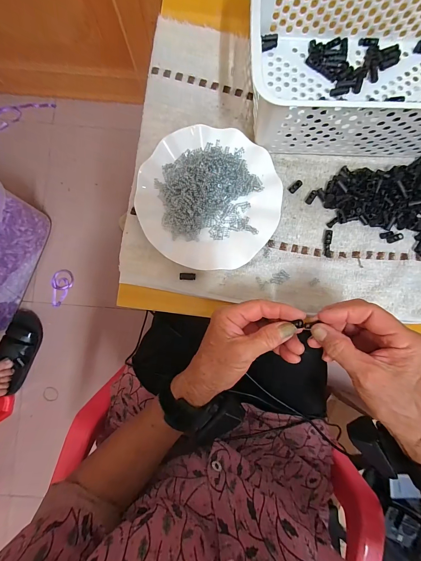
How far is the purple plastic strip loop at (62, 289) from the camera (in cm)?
85.0
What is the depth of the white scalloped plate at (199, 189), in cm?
34.4
